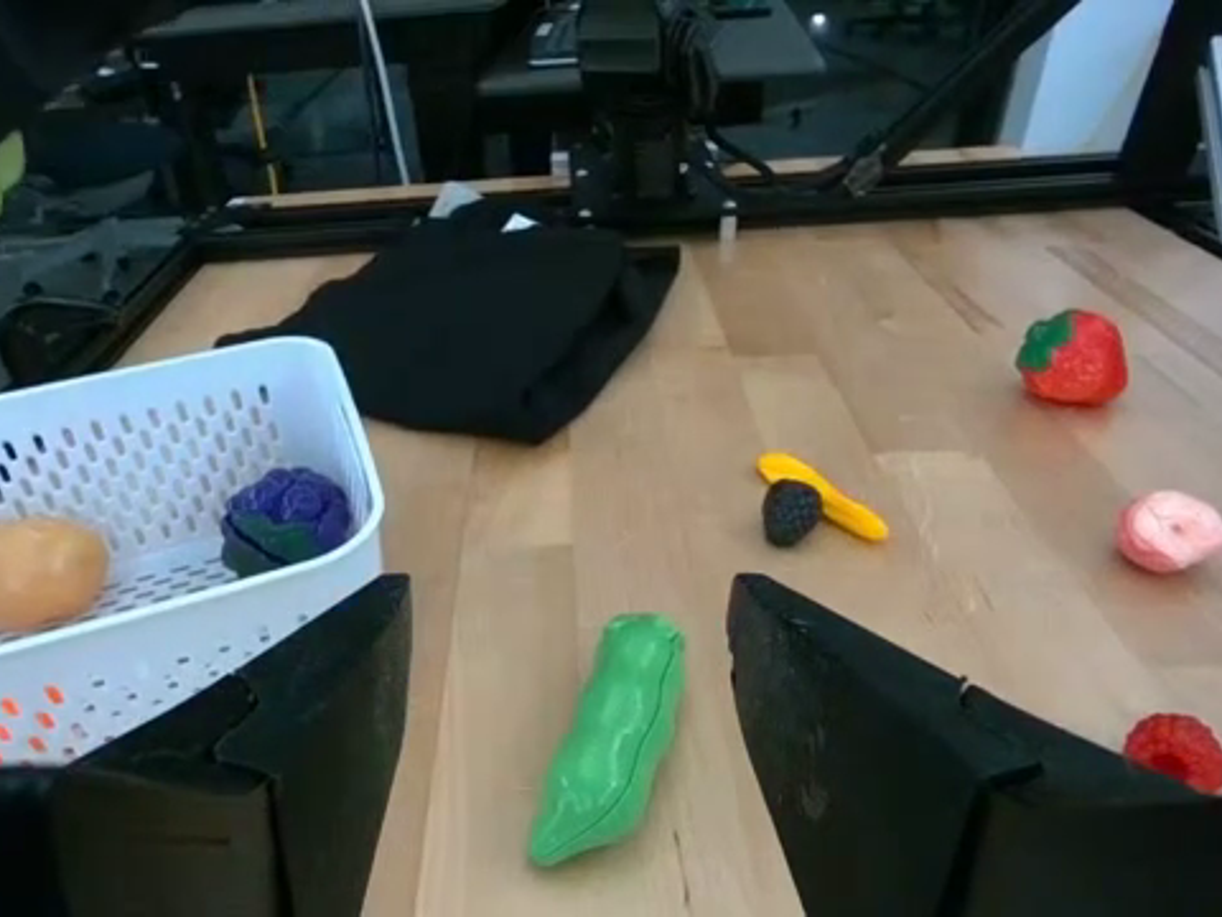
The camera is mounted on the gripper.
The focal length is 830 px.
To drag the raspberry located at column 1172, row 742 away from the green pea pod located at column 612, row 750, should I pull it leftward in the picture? No.
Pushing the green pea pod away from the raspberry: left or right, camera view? Left.
